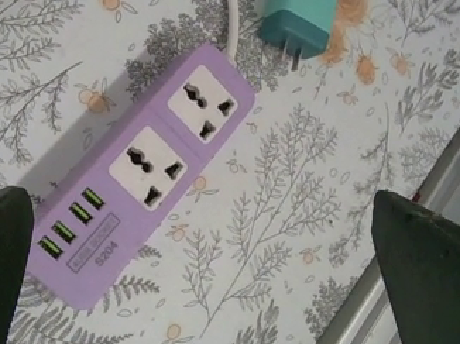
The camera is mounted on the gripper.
Prompt: Looking at this image, is the purple socket block at (89, 264) too wide for a gripper whose fingers open to 40 mm?
Response: Yes.

Prompt: Which horizontal direction in the frame leads the teal plug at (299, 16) to the purple socket block at (89, 264)?
Response: Left.

Prompt: Compared to the teal plug, is the purple socket block at (89, 264) down or up on screen?
Response: Down.

